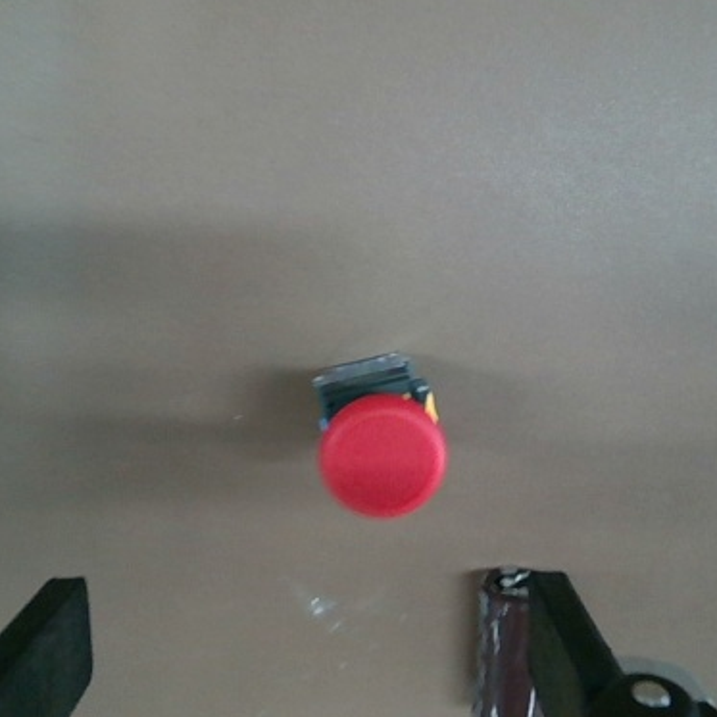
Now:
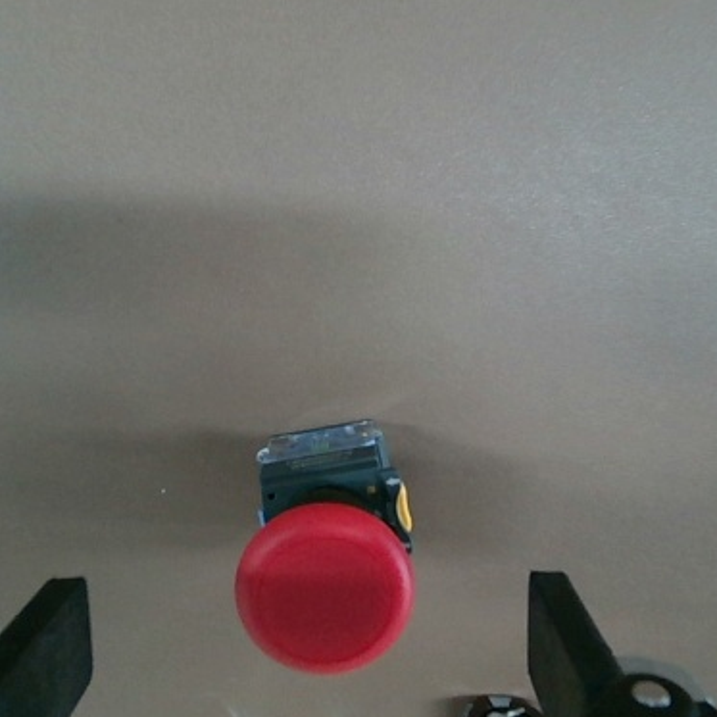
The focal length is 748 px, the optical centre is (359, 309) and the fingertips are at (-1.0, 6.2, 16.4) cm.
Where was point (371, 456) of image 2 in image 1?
[404, 373]
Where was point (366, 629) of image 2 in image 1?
[412, 482]
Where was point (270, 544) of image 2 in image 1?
[337, 429]
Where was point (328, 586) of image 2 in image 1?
[383, 452]
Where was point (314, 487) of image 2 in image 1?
[362, 393]
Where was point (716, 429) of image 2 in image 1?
[666, 347]
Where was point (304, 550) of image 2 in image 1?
[363, 428]
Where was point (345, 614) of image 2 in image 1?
[396, 470]
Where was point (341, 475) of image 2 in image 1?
[382, 386]
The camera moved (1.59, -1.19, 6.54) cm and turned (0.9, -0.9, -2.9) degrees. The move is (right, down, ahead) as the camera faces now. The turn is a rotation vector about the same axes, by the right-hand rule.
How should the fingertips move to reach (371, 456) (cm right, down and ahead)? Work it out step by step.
In image 1: (404, 373)
Lens distortion: small
Corrected for the turn = (404, 373) rotated by (-0.9, 0.9, 2.9) degrees = (412, 387)
Disparity in y = 387 - 456 = -69 px
Pixels from centre = 387 - 309 = 78 px
Depth = (focal length × move down - pixels from centre × move ahead) / disparity = (748 × (-1.19) - 78 × 6.54) / (-69) = (-890.12 - 510.12) / (-69) = -1400.24 / (-69) = 20.3 cm
Right of the camera = (x - centre x) × depth / focal length = (371 - 359) × 20.3 / 748 = 0.3 cm
Down from the camera = (y - centre y) × depth / focal length = (456 - 309) × 20.3 / 748 = 4.0 cm
From the fingertips = (right, down, depth) - fingertips = (0.3, 4.0, 20.3) - (-1.0, 6.2, 16.4) = (1.3, -2.2, 3.9) cm
If I closed now, would that point be between the fingertips? no
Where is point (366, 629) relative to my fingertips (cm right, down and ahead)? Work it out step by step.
In image 1: (412, 482)
Lens distortion: small
Corrected for the turn = (412, 482) rotated by (-0.9, 0.9, 2.9) degrees = (415, 497)
Disparity in y = 497 - 629 = -132 px
Pixels from centre = 497 - 309 = 188 px
Depth = (focal length × move down - pixels from centre × move ahead) / disparity = (748 × (-1.19) - 188 × 6.54) / (-132) = (-890.12 - 1229.52) / (-132) = -2119.64 / (-132) = 16.1 cm
Right of the camera = (x - centre x) × depth / focal length = (366 - 359) × 16.1 / 748 = 0.2 cm
Down from the camera = (y - centre y) × depth / focal length = (629 - 309) × 16.1 / 748 = 6.9 cm
From the fingertips = (right, down, depth) - fingertips = (0.2, 6.9, 16.1) - (-1.0, 6.2, 16.4) = (1.2, 0.7, -0.3) cm
If I closed now, would that point be between the fingertips? yes
